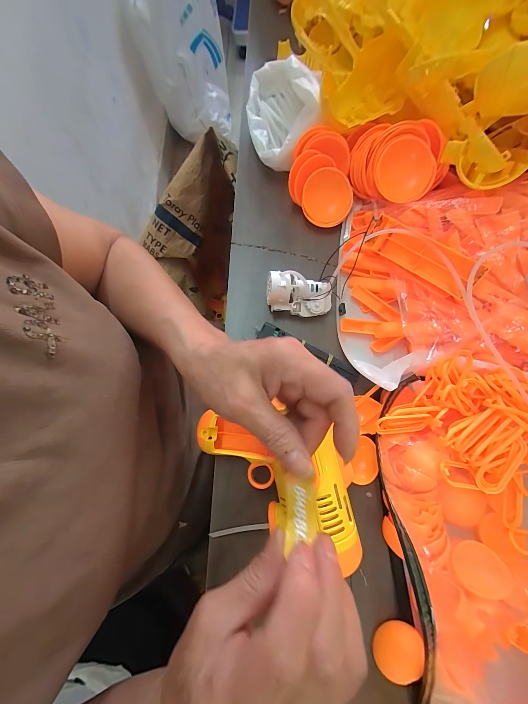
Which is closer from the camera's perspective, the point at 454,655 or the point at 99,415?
the point at 99,415

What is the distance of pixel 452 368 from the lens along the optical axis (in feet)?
0.791

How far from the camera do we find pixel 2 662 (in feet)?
0.413

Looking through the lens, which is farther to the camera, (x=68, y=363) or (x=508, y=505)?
(x=508, y=505)

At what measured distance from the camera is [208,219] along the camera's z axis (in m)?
0.842

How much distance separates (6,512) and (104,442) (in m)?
0.053

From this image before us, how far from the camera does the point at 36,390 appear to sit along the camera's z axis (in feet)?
0.495

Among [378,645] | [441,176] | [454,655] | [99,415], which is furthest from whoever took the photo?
[441,176]

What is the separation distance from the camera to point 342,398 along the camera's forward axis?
0.479ft

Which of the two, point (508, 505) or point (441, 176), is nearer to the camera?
point (508, 505)

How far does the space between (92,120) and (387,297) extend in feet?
2.702

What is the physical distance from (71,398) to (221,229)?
0.848 m

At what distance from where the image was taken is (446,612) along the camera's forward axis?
8.30 inches

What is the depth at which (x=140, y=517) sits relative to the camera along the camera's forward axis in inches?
8.18

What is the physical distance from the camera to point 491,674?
214mm

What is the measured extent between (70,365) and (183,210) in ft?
1.707

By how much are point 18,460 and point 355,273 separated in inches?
12.51

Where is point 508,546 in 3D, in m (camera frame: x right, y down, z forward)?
(0.213, 0.170, 0.235)

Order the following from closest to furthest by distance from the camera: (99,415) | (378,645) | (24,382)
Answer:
(24,382)
(99,415)
(378,645)

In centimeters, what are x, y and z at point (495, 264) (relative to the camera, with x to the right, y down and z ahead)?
(20.6, -7.7, 23.9)

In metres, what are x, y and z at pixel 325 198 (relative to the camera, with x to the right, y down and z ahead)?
(0.071, -0.177, 0.311)

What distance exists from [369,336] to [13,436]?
0.961 feet

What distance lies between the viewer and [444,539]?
0.226 m
